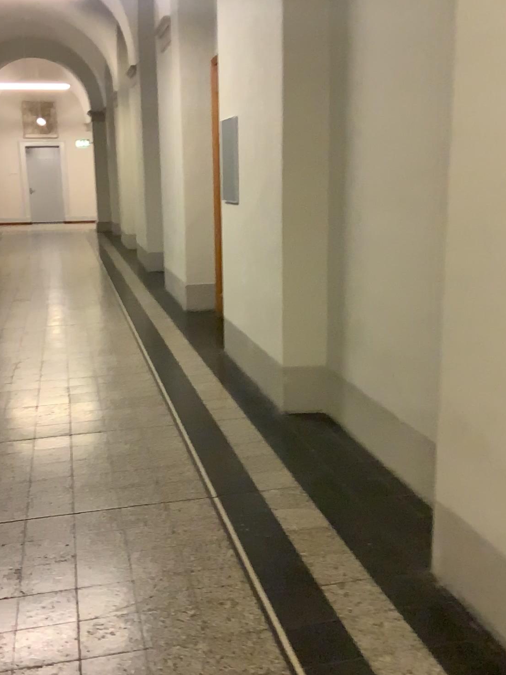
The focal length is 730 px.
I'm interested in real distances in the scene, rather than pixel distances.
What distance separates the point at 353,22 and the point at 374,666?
3020 mm

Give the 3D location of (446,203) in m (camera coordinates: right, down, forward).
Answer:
(0.62, -0.43, 2.37)

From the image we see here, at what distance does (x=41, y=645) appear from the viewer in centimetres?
226

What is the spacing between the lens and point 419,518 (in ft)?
10.2

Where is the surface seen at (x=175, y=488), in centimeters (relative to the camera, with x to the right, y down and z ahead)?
(-36, 70, 340)

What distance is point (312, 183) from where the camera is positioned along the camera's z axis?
4.14 m

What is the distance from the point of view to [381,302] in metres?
3.62

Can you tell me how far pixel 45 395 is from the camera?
472cm

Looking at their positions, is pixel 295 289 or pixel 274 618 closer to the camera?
pixel 274 618

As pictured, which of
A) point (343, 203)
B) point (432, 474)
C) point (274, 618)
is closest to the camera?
point (274, 618)

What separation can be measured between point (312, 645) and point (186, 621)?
42cm

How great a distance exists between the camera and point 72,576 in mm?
2641

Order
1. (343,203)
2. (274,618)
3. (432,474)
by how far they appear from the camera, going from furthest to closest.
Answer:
1. (343,203)
2. (432,474)
3. (274,618)

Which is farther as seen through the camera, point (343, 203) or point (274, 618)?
point (343, 203)

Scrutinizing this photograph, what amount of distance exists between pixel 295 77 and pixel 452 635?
2.93 metres

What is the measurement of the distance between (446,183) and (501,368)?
0.64 m

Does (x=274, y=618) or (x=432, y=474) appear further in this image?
(x=432, y=474)

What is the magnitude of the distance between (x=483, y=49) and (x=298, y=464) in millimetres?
2171

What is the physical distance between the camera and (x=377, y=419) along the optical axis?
3.73 meters

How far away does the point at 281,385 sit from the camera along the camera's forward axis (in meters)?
4.53

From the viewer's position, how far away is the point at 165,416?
433 cm

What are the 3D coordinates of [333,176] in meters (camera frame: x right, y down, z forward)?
(0.46, -0.93, 4.21)

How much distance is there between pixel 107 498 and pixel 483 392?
5.86ft
